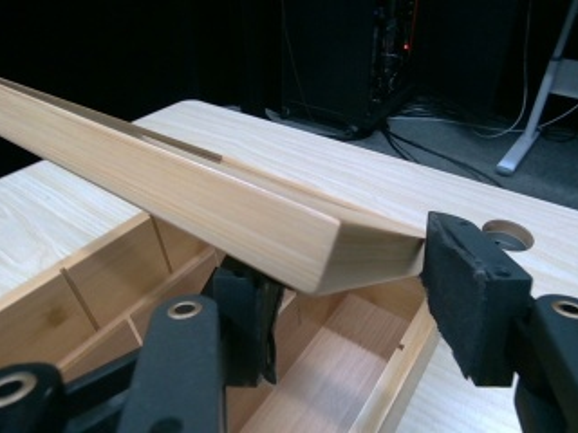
What depth does the camera see the box dividers at 118,343 at?
About 0.236 m.
From where the camera sits, does pixel 430,67 lie nearer than pixel 499,192? Write 1 for yes and 0 for no.
0
What distance separates pixel 199,55 from the camera?
Approximately 1.653 m.
